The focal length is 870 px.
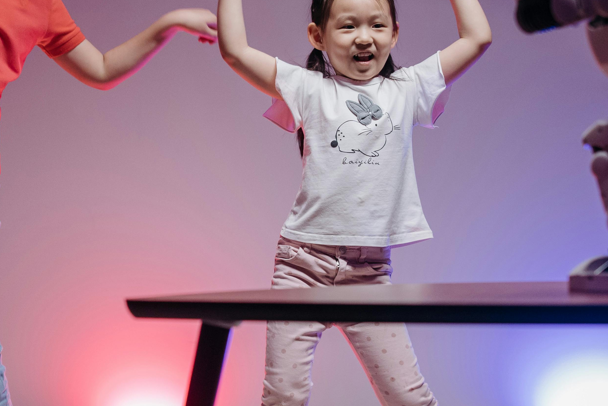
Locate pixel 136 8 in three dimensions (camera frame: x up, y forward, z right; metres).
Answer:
(0.51, 2.25, -0.44)

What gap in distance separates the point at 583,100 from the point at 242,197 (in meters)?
0.94

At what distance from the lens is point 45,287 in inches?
86.4

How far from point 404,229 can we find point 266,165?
837 millimetres

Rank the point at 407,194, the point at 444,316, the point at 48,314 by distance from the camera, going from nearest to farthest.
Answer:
1. the point at 444,316
2. the point at 407,194
3. the point at 48,314

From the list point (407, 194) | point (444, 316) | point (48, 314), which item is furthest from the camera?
point (48, 314)

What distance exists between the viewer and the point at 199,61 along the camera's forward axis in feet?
7.47

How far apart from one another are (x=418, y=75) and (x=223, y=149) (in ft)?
2.66

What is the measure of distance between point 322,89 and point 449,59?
23cm

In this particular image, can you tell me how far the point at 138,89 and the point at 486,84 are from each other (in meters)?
0.92

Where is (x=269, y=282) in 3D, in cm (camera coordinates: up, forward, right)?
(-20, 225, -9)

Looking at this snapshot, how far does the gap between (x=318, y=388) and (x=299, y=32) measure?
0.93 m

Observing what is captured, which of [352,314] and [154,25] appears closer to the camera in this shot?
[352,314]

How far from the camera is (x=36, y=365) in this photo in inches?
86.1

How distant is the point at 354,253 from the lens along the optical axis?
4.92ft

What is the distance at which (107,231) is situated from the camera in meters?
2.22

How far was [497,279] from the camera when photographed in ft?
7.74

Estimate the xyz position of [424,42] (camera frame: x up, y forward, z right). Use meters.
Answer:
(0.42, 2.34, 0.31)

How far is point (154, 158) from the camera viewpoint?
7.38ft

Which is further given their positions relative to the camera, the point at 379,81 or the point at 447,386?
the point at 447,386

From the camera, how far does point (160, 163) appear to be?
88.6 inches

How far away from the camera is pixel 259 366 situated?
227 cm

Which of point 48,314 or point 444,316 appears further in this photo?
point 48,314
